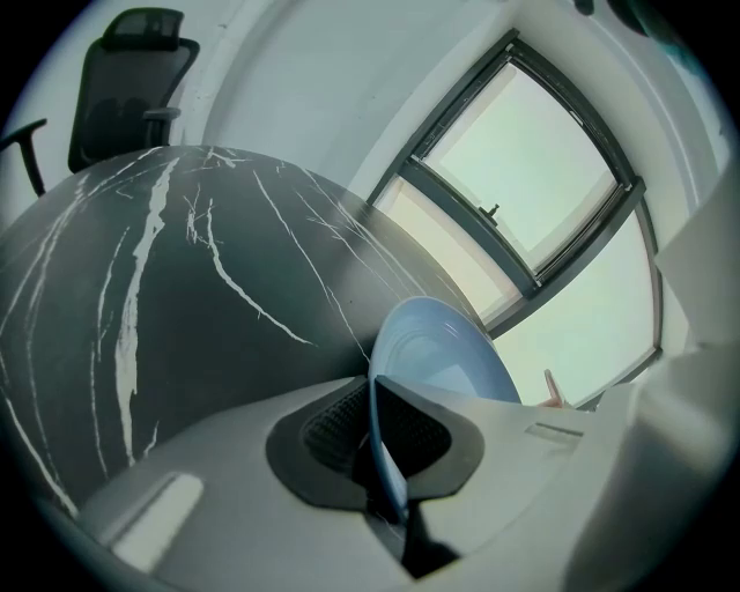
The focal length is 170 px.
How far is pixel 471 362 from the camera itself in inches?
7.95

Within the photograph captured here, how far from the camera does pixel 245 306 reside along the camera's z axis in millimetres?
108

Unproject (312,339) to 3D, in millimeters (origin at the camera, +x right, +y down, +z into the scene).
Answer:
(-42, 35, 124)

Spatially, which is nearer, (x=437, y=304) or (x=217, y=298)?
(x=217, y=298)

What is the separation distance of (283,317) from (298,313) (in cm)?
1.3

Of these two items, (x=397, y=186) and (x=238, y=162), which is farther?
(x=397, y=186)

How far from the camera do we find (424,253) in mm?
473

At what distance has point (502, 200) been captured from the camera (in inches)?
24.70

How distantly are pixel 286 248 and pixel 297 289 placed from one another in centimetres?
5.6

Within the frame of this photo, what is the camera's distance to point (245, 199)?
184 millimetres

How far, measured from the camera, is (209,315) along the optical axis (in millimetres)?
89

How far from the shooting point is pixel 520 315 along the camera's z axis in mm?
710

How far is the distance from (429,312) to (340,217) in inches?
9.14

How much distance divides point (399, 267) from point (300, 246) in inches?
6.99

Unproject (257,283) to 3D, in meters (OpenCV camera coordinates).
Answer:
(-0.089, -0.007, 0.125)

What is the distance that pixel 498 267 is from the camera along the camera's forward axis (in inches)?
28.41

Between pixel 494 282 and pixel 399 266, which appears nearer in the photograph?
pixel 399 266
